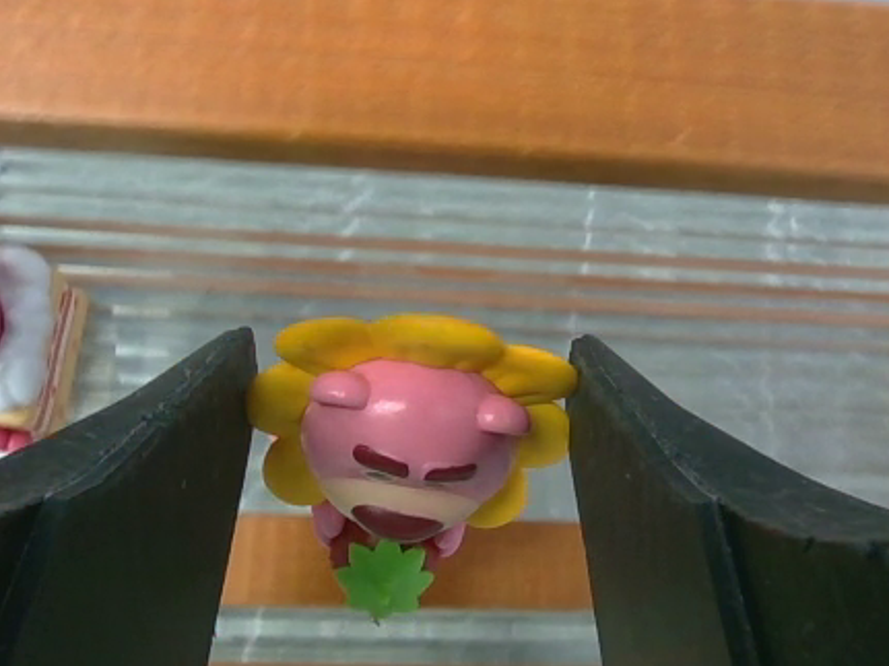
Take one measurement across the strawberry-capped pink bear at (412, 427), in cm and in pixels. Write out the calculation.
Real size ≈ 3.9 cm
Edge pixels: (412, 314), (412, 545)
Apparent size = 545 - 314 = 231 px
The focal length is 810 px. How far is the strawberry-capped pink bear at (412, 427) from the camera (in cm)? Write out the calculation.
Distance from the camera = focal length · real size / apparent size = 810 · 3.9 / 231 = 13.7 cm
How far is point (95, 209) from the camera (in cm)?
36.7
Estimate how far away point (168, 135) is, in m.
0.07
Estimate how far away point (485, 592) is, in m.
0.19
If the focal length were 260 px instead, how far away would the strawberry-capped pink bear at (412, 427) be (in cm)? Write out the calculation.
Distance from the camera = focal length · real size / apparent size = 260 · 3.9 / 231 = 4.4 cm
